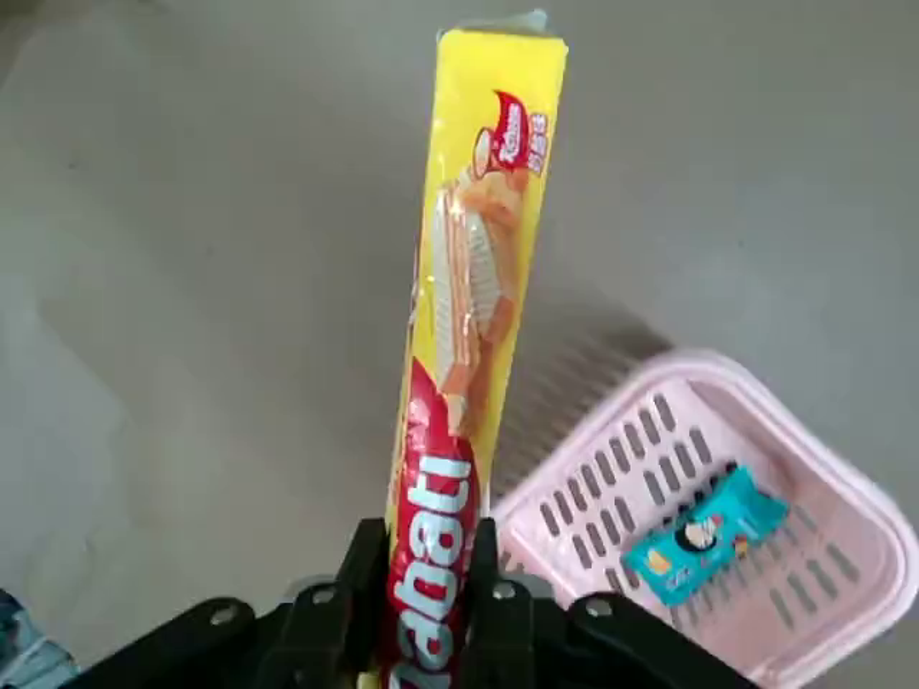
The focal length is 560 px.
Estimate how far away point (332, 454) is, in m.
0.58
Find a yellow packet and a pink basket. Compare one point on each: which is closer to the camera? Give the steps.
Yellow packet: pixel (498, 79), depth ~ 10.1 cm
Pink basket: pixel (834, 577), depth ~ 35.4 cm
Comparison: 10.1 < 35.4
Answer: yellow packet
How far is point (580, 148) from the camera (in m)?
0.48
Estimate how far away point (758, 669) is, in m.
0.35
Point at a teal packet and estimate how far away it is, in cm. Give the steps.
Location: (678, 559)
Edges: (647, 582), (763, 493)
Size in pixels = sqrt((763 - 647)**2 + (582 - 493)**2) = 146 px
True size ~ 12.2 cm
Depth = focal length * true size / size in pixels = 560 * 12.2 / 146 = 46.8 cm
